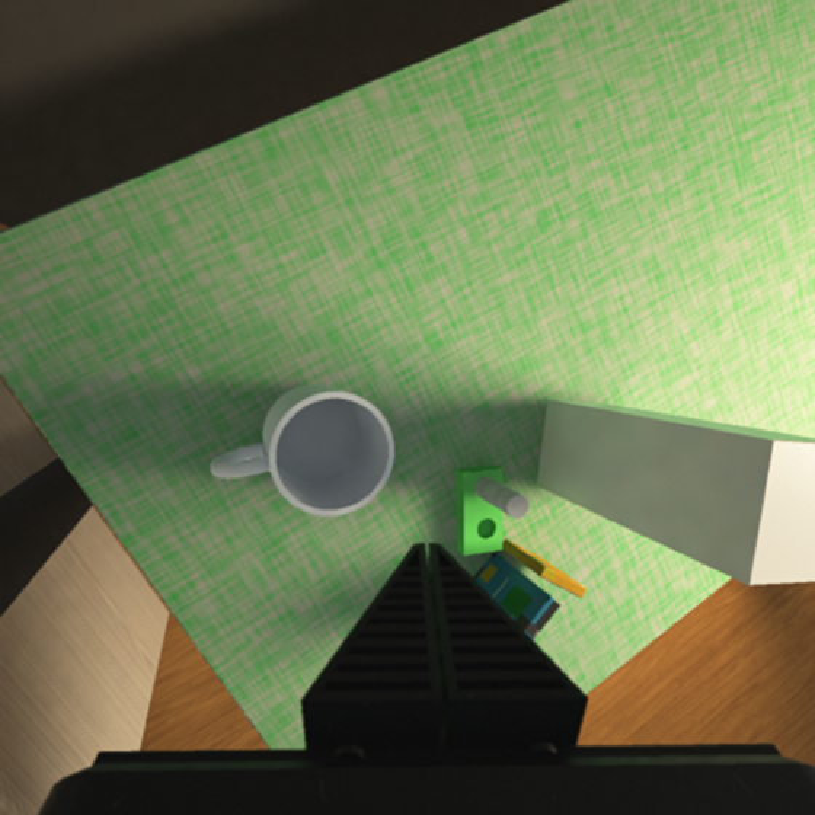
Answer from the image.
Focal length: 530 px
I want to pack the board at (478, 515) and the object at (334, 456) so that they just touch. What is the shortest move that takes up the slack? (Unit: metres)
Roughly 0.088 m

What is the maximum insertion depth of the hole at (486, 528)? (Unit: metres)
Roughly 0.009 m

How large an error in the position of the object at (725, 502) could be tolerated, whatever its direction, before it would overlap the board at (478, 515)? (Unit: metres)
Roughly 0.044 m

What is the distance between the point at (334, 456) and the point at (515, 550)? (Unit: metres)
Roughly 0.183 m

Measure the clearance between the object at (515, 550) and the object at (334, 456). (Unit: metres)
Roughly 0.162 m

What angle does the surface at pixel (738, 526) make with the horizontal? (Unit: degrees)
Roughly 90°

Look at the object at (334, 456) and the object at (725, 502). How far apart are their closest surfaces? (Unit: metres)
Roughly 0.169 m

